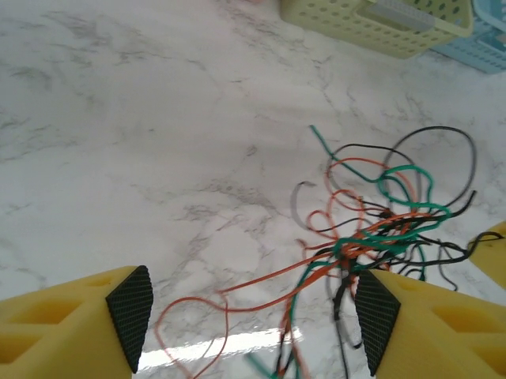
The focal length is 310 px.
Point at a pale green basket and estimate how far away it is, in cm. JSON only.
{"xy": [396, 28], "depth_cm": 33.3}
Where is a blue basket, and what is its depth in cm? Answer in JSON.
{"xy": [482, 50], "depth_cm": 42.1}
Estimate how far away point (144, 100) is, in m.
0.27
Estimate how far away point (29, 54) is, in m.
0.24
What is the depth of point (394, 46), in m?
0.38
